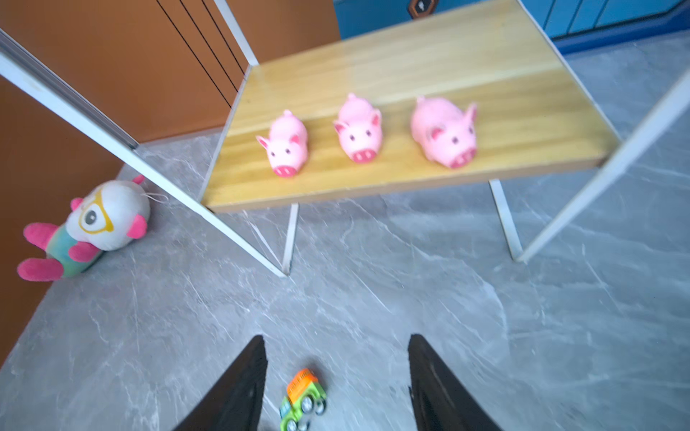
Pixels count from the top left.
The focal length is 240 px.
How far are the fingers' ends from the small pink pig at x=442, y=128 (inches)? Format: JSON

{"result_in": 4.8}

